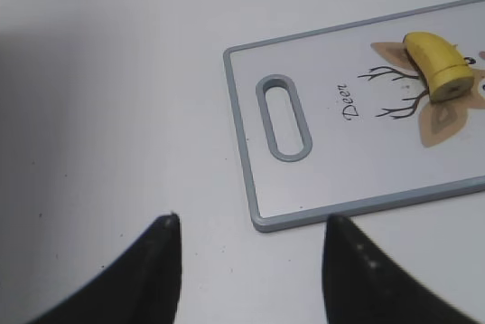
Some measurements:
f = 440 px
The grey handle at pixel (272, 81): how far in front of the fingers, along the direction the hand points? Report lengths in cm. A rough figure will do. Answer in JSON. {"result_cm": 34}
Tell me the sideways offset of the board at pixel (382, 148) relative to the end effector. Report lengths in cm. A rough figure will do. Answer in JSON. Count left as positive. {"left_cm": -12}
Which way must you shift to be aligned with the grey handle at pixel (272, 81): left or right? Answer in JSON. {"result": "right"}
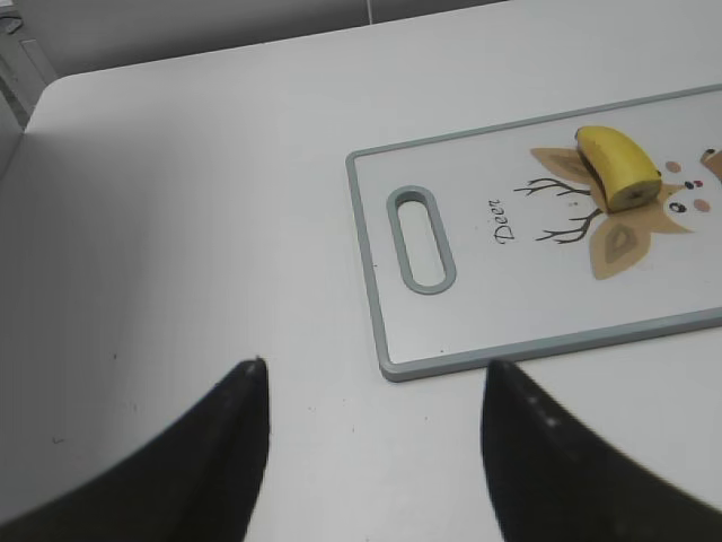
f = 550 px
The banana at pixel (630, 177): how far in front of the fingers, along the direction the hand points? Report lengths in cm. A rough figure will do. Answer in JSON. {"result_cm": 29}
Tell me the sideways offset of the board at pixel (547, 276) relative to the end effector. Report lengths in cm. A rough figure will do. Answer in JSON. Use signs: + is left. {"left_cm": -12}
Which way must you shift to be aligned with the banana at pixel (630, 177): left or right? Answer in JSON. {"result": "right"}
